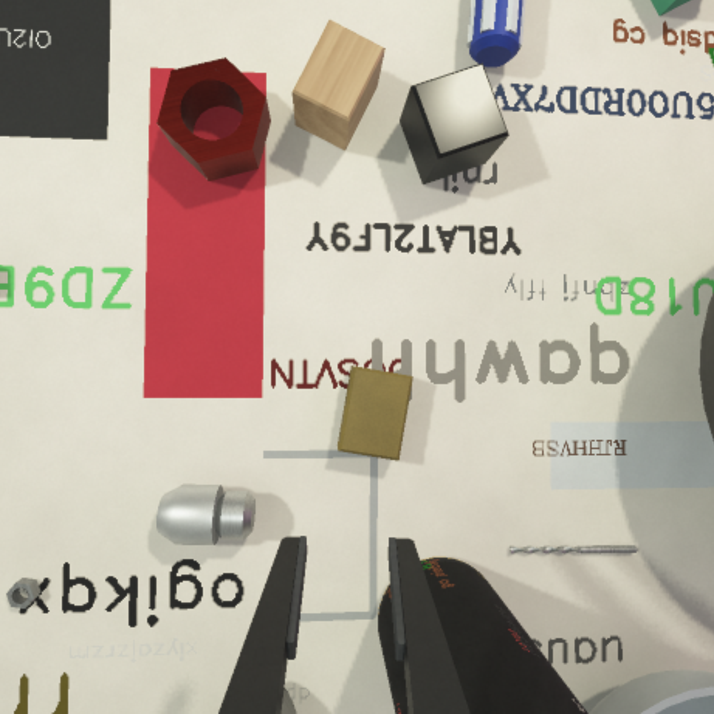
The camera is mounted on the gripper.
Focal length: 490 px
[request] How far away is the block located at (375, 412) from the hand's fingertips?
A. 27 mm
B. 50 mm
C. 95 mm
[reply] C. 95 mm
[request] How far are the pincers' tips from the plug located at (205, 514)?
A. 633 mm
B. 341 mm
C. 99 mm
D. 183 mm
[reply] C. 99 mm
[request] Where is the drill bit located at (576, 549) vertically relative to where my hand is pointing, in the wrist camera image?
A. down by 89 mm
B. up by 89 mm
[reply] A. down by 89 mm
[request] How far to go forward till I'm level with the block located at (336, 84)?
A. 135 mm
B. 63 mm
C. 92 mm
D. 199 mm
[reply] A. 135 mm
[request] whats the distance to the cube located at (453, 123) from the gripper fingers
A. 159 mm
B. 273 mm
C. 54 mm
D. 93 mm
[reply] A. 159 mm
[request] What lateral offset separates the nut located at (20, 600) from the gripper's fingertips?
A. left by 135 mm
B. right by 135 mm
[reply] A. left by 135 mm
[request] Which gripper-frame move puts the fingers right at the nut located at (203, 96)?
A. right by 62 mm, down by 93 mm, forward by 150 mm
B. right by 62 mm, up by 93 mm, forward by 150 mm
C. left by 62 mm, up by 93 mm, forward by 150 mm
D. left by 62 mm, down by 93 mm, forward by 150 mm
[reply] C. left by 62 mm, up by 93 mm, forward by 150 mm
[request] The block located at (336, 84): lateral and vertical shift needed to align the TCP?
A. left by 5 mm, up by 97 mm
B. left by 5 mm, down by 97 mm
[reply] A. left by 5 mm, up by 97 mm
